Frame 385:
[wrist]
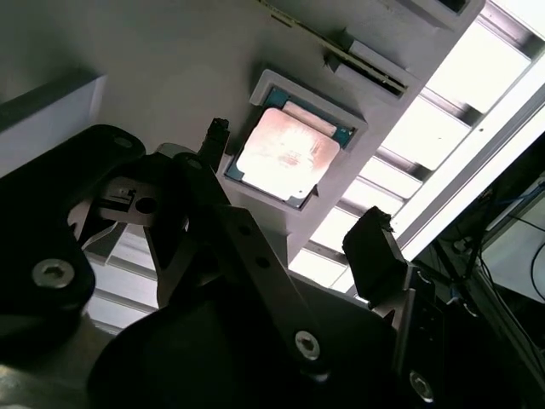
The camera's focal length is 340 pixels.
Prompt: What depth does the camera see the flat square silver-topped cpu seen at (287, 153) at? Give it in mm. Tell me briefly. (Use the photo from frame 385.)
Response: 171 mm, roughly.

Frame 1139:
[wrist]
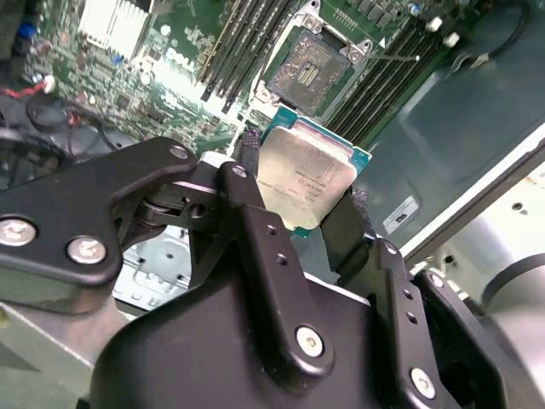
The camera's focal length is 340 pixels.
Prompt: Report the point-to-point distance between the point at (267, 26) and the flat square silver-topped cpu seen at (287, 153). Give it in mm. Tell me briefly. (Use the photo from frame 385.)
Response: I get 59 mm.

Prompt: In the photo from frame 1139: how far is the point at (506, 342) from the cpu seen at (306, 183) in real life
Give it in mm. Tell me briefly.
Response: Estimated: 262 mm.

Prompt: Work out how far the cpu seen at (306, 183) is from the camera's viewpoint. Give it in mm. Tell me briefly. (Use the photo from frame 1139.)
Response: It's roughly 147 mm from the lens.

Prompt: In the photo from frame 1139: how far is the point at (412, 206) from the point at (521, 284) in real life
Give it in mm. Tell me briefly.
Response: Looks like 168 mm.

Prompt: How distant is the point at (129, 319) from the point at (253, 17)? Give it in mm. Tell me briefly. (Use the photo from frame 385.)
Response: Estimated: 246 mm.

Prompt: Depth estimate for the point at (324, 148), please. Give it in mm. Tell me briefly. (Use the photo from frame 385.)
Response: 169 mm, roughly.

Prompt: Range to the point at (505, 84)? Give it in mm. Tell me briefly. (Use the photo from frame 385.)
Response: Approximately 173 mm.

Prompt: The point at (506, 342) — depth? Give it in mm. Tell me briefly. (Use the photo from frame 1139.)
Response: It's about 283 mm away.

